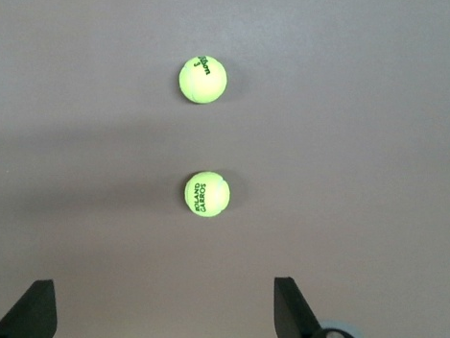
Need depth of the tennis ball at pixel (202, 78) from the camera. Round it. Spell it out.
Twenty inches
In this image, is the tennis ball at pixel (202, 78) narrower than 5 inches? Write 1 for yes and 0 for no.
1
